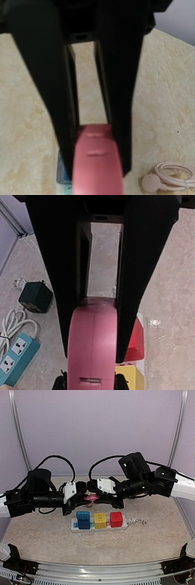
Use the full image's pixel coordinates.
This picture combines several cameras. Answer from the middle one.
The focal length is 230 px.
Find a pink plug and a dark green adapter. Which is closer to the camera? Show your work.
Pink plug: pixel (94, 355), depth ≈ 7.2 cm
Dark green adapter: pixel (36, 297), depth ≈ 51.8 cm
Comparison: 7.2 < 51.8
Answer: pink plug
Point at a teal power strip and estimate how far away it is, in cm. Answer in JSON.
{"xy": [11, 361], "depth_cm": 45.3}
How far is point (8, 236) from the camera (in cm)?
87.8
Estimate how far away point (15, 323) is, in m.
0.547
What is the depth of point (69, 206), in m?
0.081
